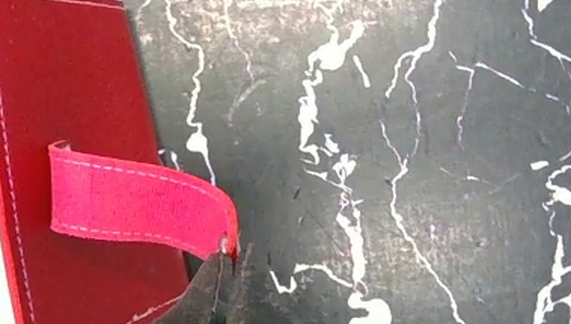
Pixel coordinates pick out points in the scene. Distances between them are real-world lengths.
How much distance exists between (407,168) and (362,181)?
0.056 feet

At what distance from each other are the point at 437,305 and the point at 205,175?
0.099 meters

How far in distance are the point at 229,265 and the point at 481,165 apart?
5.43 inches

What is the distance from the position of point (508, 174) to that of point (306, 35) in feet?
0.294

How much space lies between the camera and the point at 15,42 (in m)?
0.166

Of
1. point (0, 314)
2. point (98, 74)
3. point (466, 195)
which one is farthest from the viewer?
point (466, 195)

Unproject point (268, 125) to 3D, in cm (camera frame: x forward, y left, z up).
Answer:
(23.5, 0.6, 1.3)

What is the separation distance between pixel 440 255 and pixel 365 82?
0.229ft

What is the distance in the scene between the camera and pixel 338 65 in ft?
0.770

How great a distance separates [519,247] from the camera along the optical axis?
0.245 metres

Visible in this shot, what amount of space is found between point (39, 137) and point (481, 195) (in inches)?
6.11

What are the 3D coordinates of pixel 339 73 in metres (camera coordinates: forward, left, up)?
(0.235, -0.019, 0.031)

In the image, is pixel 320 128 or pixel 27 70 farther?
pixel 320 128

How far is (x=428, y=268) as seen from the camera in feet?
0.797

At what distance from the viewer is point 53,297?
169mm

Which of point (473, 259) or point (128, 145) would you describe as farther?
point (473, 259)

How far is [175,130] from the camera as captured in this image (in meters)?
0.233

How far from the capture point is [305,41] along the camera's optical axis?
23.3cm

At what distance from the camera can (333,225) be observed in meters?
0.239

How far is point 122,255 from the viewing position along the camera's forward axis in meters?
0.195

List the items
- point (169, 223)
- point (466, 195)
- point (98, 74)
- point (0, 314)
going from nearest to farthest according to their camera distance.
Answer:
point (169, 223), point (98, 74), point (0, 314), point (466, 195)

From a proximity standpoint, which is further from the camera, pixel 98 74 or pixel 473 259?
pixel 473 259

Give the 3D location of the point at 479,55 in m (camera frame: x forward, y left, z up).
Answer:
(0.238, -0.069, 0.038)
